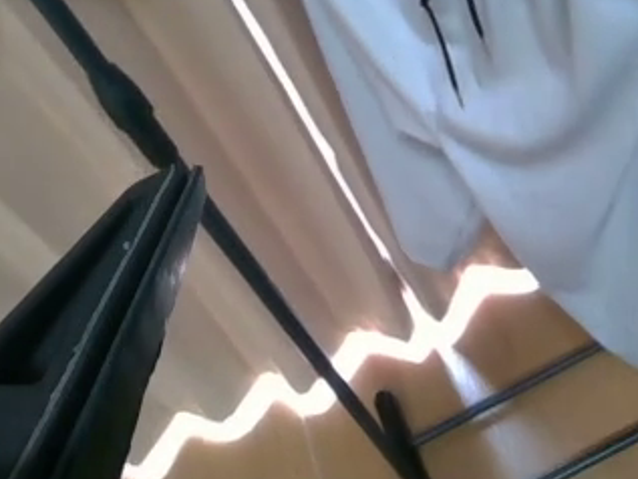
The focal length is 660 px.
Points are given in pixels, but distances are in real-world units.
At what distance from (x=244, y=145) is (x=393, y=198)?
0.790ft

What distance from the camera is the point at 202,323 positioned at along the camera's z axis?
121.2 centimetres

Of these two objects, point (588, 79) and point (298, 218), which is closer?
point (588, 79)

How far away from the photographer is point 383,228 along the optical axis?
112.2 centimetres

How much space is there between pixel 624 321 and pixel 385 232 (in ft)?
1.58

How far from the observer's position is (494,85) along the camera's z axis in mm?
572

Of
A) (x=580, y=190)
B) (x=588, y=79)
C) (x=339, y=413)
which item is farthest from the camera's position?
(x=339, y=413)

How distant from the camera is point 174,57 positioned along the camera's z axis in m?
0.89

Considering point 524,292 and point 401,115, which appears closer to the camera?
point 401,115

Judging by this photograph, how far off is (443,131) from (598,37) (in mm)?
254

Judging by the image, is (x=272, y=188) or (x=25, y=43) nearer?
(x=25, y=43)

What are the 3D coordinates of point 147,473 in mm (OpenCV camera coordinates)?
(-350, 484, 1416)

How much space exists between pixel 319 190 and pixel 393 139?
262mm

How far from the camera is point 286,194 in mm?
1072

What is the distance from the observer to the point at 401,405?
1.27 meters

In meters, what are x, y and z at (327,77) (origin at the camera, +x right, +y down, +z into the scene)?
(0.011, -0.217, 0.878)

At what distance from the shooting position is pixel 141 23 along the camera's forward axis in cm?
85.0

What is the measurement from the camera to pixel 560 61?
18.99 inches

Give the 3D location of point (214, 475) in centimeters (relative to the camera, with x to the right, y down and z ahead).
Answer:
(-20.6, 47.2, 135.8)

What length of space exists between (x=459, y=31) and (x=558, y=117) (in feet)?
0.37

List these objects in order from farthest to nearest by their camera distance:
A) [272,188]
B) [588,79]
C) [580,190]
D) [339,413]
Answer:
[339,413] → [272,188] → [580,190] → [588,79]

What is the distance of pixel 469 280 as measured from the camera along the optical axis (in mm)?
1315

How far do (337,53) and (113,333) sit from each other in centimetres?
61.2
